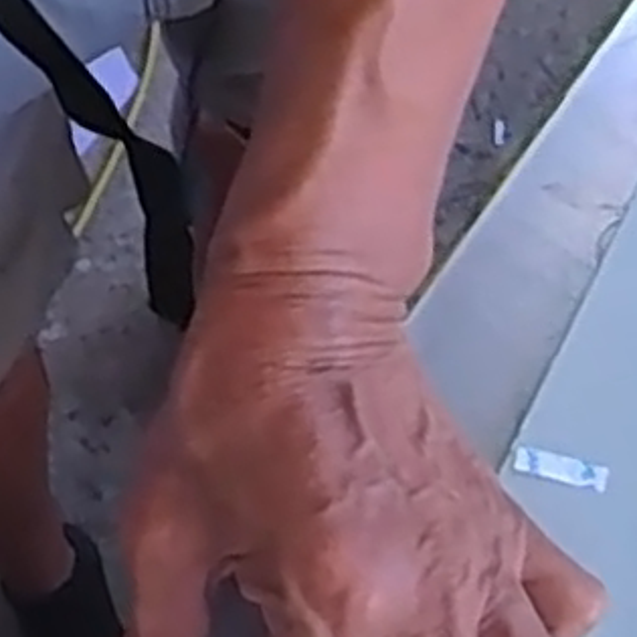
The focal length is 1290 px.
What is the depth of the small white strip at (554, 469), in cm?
35.2
